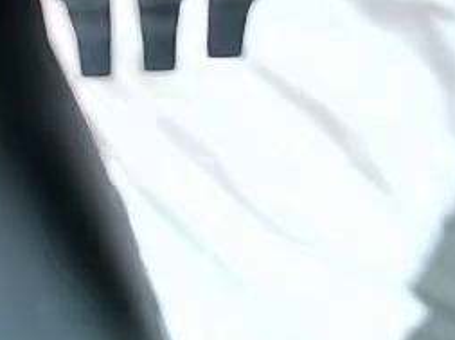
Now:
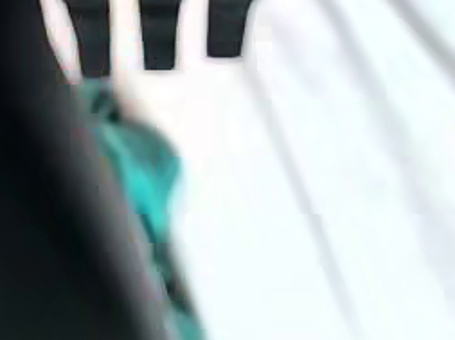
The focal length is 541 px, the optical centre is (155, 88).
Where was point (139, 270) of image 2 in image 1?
on the gripper
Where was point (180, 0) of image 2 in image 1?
on the gripper
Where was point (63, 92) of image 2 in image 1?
on the gripper
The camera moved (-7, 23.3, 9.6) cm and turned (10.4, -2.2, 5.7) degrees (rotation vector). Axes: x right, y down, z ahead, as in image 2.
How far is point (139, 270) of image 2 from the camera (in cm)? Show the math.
Match in image 1: it moves with the camera, so can't triangulate
Depth ≈ 8.0 cm
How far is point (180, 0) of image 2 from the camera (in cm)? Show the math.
Match in image 1: it moves with the camera, so can't triangulate
Depth ≈ 15.4 cm
